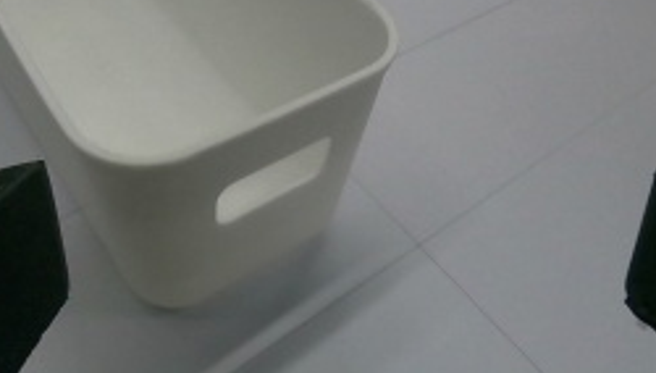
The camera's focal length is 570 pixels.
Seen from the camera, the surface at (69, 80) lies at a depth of 26.8 centimetres.
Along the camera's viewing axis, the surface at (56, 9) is 29.6 centimetres out.
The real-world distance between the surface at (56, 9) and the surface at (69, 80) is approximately 5.3 centimetres.
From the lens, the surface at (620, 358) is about 22.0 centimetres away.
